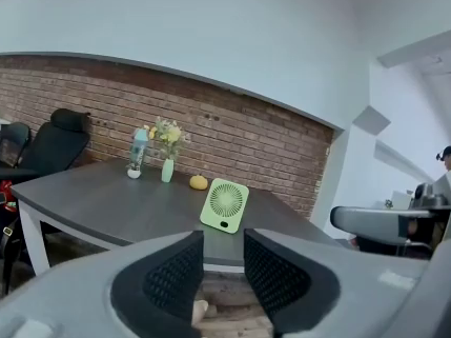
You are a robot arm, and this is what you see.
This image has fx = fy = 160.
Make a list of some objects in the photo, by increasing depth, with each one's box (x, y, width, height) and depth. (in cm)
- green square fan: [200, 178, 49, 56], 53.4 cm
- blue plastic bottle: [130, 128, 19, 44], 79.7 cm
- light green vase: [162, 158, 13, 25], 83.4 cm
- white flower bouquet: [144, 117, 46, 43], 83.6 cm
- yellow pumpkin: [189, 175, 19, 16], 86.6 cm

